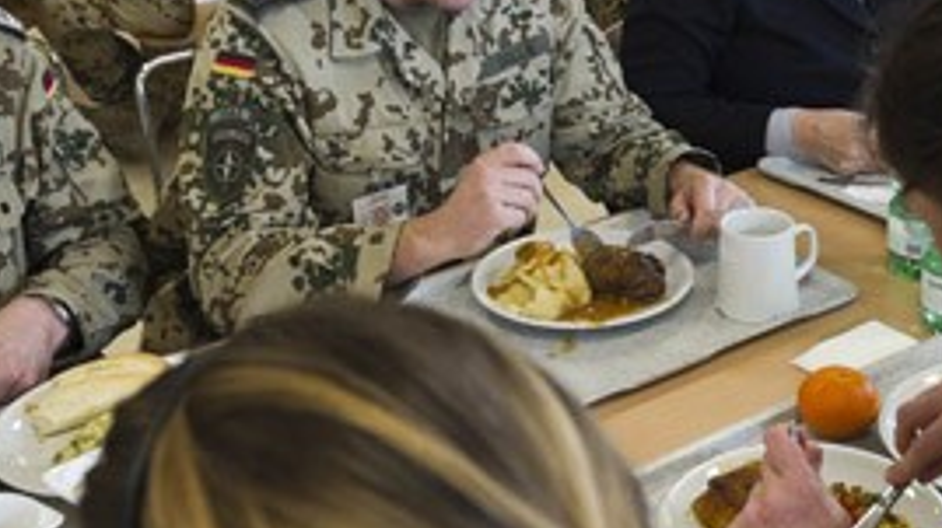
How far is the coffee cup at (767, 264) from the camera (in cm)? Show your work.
Edge pixels: (760, 205), (760, 324)
Real size: about 14.5 cm
Size in pixels = 324 - 205 = 119 px
Focal length: about 1660 px
Distance from the camera = focal length * real size / size in pixels = 1660 * 14.5 / 119 = 202.3 cm
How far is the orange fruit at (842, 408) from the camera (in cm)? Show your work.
Edge pixels: (795, 403), (879, 403)
Real size: about 9.1 cm
Size in pixels = 879 - 795 = 84 px
Distance from the camera = focal length * real size / size in pixels = 1660 * 9.1 / 84 = 179.8 cm
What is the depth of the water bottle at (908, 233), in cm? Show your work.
Edge pixels: (902, 189), (902, 276)
Real size: about 11.2 cm
Size in pixels = 276 - 189 = 87 px
Distance from the camera = focal length * real size / size in pixels = 1660 * 11.2 / 87 = 213.7 cm
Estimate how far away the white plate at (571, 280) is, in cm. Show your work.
Edge pixels: (469, 281), (692, 288)
Real size: about 28.7 cm
Size in pixels = sqrt((692 - 469)^2 + (288 - 281)^2) = 223 px
Distance from the camera = focal length * real size / size in pixels = 1660 * 28.7 / 223 = 213.6 cm
